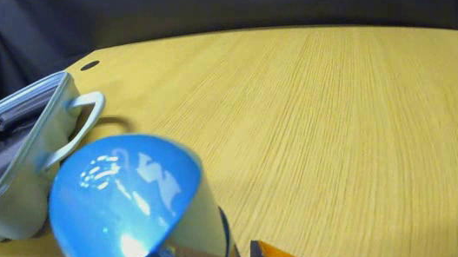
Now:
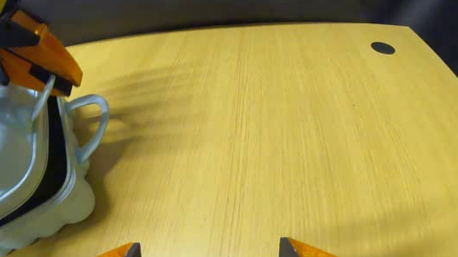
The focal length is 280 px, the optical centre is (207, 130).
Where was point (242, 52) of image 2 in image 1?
[305, 54]
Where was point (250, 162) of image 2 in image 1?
[267, 216]
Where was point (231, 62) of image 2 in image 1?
[288, 64]
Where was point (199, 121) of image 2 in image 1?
[216, 138]
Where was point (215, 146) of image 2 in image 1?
[223, 179]
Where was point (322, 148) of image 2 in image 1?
[400, 206]
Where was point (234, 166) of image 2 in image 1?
[237, 217]
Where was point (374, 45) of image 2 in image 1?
out of view
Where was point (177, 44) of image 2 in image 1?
[229, 45]
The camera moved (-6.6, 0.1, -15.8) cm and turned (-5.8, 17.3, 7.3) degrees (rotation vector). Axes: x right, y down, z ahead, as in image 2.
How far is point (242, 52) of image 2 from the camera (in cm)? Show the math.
Same point in image 1: (305, 54)
Lens distortion: too large to triangulate
Estimated depth ≈ 57.3 cm
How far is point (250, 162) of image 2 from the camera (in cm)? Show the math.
Same point in image 1: (267, 216)
Lens distortion: too large to triangulate
Estimated depth ≈ 36.7 cm
